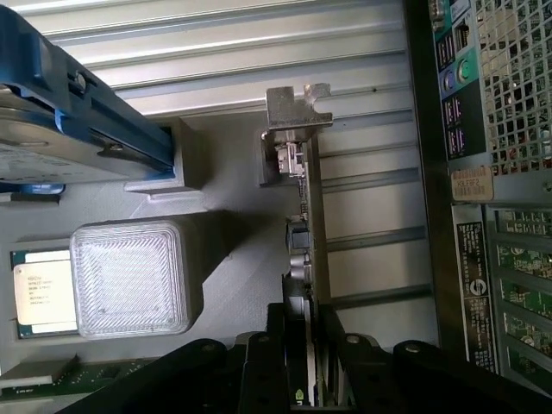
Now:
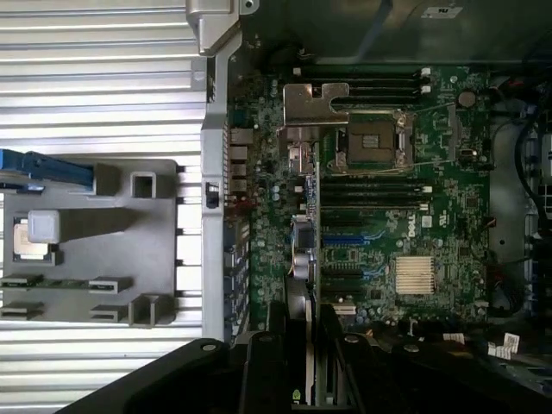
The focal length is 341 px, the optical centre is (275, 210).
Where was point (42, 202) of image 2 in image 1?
[62, 216]
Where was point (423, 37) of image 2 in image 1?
out of view
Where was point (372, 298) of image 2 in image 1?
out of view
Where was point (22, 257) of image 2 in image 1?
[36, 330]
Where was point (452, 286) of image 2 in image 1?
out of view
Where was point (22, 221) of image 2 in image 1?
[30, 258]
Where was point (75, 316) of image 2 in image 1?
out of view
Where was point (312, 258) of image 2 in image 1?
moved
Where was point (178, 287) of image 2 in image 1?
hidden
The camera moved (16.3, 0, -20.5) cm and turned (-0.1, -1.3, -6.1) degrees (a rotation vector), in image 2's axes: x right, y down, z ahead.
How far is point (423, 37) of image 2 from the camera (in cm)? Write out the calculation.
Same point in image 1: out of view, so can't triangulate
Depth ≈ 33.6 cm
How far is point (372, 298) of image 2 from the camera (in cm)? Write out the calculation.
Same point in image 1: out of view, so can't triangulate
Depth ≈ 40.3 cm
